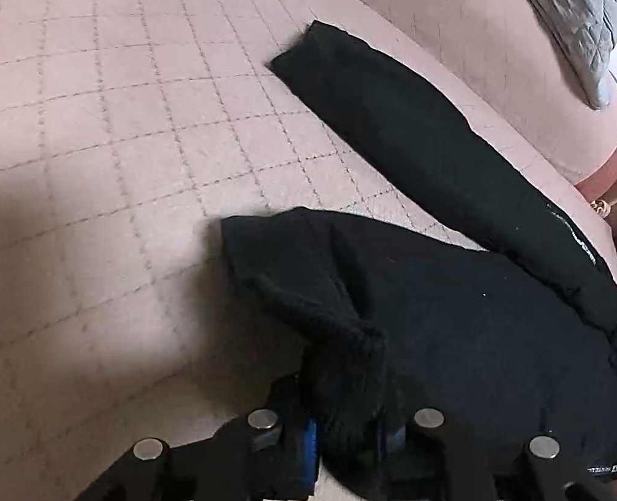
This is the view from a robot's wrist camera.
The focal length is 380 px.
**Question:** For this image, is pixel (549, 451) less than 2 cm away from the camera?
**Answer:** No

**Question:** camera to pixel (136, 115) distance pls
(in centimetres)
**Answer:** 17.1 cm

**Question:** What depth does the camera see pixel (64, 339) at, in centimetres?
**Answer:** 11.4 cm

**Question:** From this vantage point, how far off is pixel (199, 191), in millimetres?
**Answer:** 175 mm

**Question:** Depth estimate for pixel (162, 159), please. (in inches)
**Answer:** 6.7 in

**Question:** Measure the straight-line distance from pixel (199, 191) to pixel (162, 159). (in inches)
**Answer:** 1.0 in

